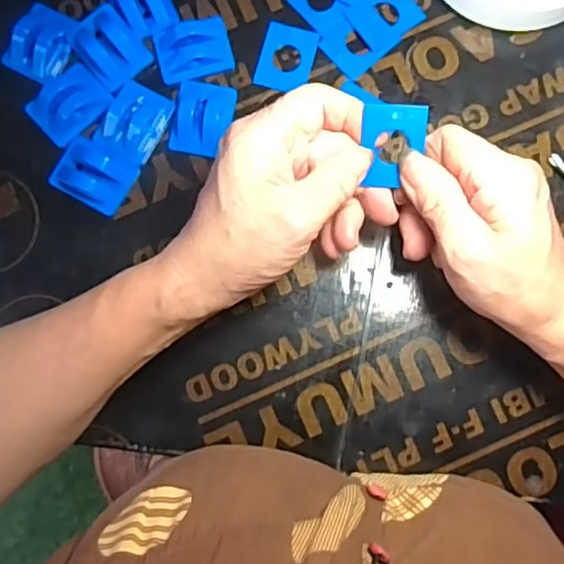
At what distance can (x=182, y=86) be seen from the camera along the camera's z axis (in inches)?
14.82

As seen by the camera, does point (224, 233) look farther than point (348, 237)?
No

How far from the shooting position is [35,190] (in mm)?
375

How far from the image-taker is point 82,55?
379 mm

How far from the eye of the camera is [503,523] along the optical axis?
282 mm

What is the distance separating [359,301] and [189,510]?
15.3 centimetres

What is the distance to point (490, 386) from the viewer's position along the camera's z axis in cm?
34.5

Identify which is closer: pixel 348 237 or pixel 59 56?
pixel 348 237

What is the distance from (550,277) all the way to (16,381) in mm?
259

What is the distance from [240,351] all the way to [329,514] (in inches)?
4.54

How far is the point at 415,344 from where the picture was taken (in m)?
0.352

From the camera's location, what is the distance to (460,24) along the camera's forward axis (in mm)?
375

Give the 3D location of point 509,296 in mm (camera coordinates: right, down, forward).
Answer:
(108, 7, 284)

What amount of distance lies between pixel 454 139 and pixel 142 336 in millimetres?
180

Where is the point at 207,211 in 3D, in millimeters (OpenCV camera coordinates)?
(-34, -33, 289)

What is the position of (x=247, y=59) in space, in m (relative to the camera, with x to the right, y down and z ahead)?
(-0.021, -0.137, 0.380)

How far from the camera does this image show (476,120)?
0.366 metres

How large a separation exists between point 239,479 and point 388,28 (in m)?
0.278

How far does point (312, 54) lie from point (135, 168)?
5.06 inches

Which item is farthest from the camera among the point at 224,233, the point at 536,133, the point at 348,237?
the point at 536,133

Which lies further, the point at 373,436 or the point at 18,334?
the point at 373,436

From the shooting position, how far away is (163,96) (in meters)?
0.380

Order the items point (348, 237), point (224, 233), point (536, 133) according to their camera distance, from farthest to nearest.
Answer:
point (536, 133) > point (348, 237) > point (224, 233)
